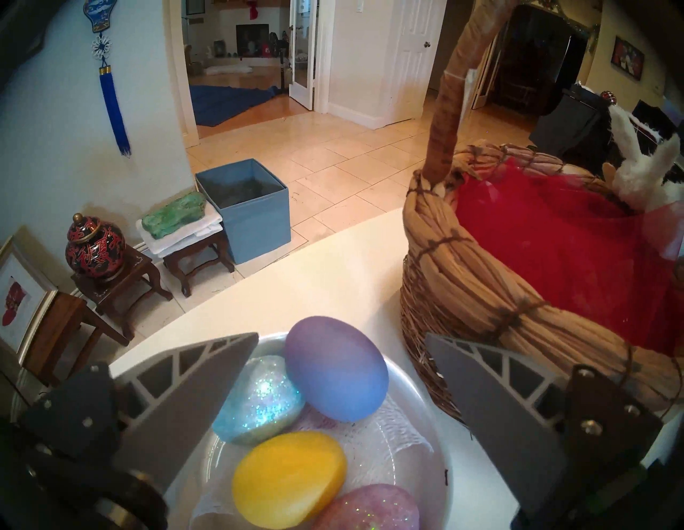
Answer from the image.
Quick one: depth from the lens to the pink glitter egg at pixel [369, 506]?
9.0 centimeters
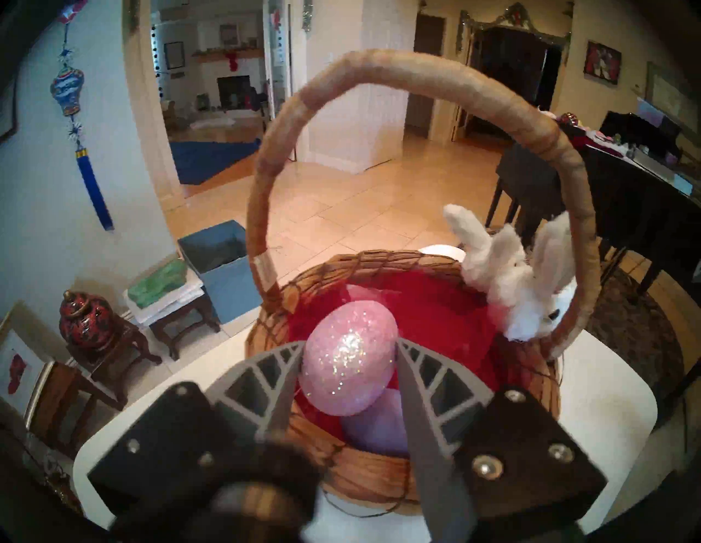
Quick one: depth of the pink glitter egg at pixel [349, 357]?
11.2 centimeters
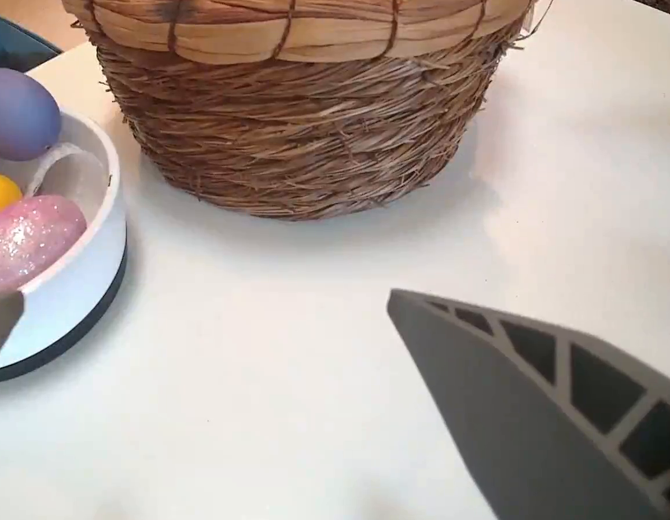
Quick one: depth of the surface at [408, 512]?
20.8 centimeters
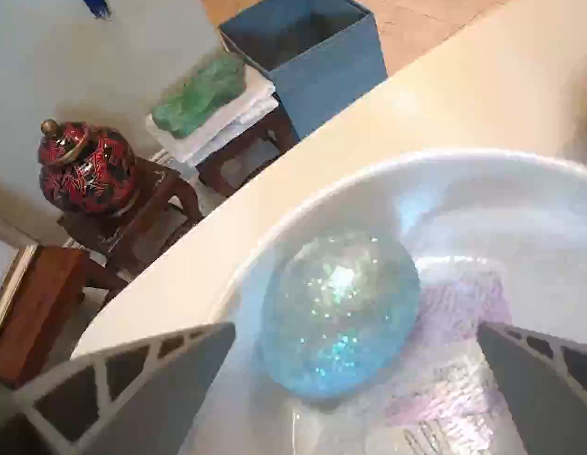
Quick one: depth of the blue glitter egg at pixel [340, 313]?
12.0 centimeters
